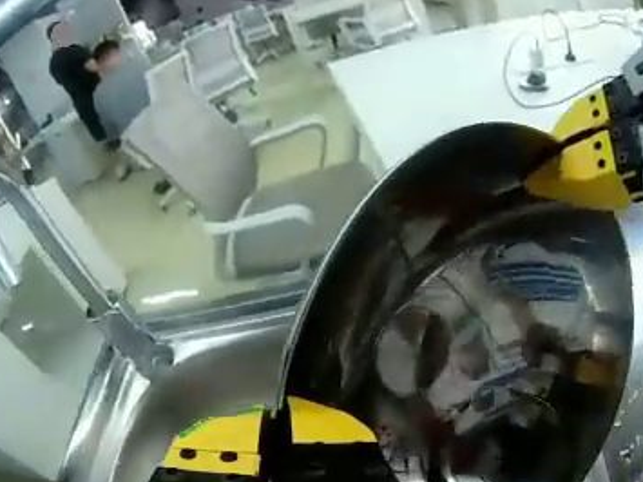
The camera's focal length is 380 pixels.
<question>Depth to the faucet at [60, 250], please. (Unit: cm) Roughly is fine.</question>
<answer>About 29 cm.</answer>
<question>Say the depth of the bowl at [473, 348]. (Unit: cm) Roughly is fine.</question>
<answer>About 16 cm.</answer>
<question>I'm trying to tell which is farther from the camera, the point at [386, 395] or the sink at [133, 421].</question>
<answer>The sink at [133, 421].</answer>
<question>What's the camera's distance to the point at [442, 46] (cm)? Roughly is fine.</question>
<answer>About 115 cm.</answer>
<question>Say the depth of the point at [115, 318]. (Unit: cm) Roughly is fine.</question>
<answer>About 34 cm.</answer>
<question>what is the distance from camera to the point at [384, 330] minus the distance to the point at [359, 243]
(Unit: cm) Roughly is fine.</question>
<answer>About 3 cm.</answer>
<question>Which of these is closer to the viewer: the point at [2, 410] or the point at [26, 73]?</question>
<answer>The point at [2, 410].</answer>
